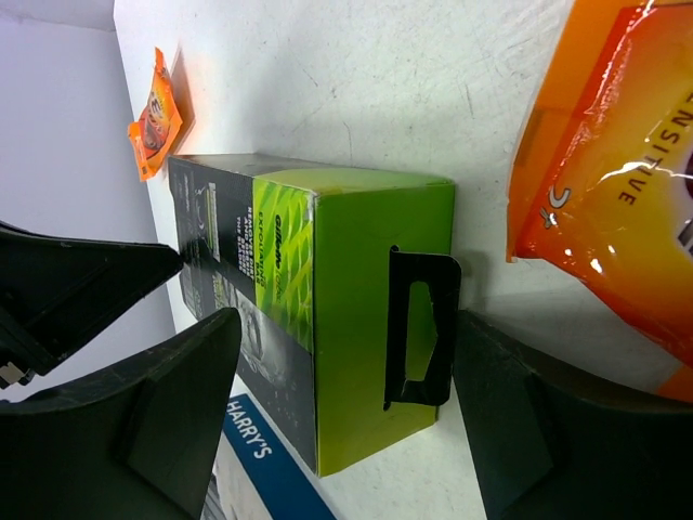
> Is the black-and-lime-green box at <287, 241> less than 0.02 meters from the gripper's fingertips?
Nope
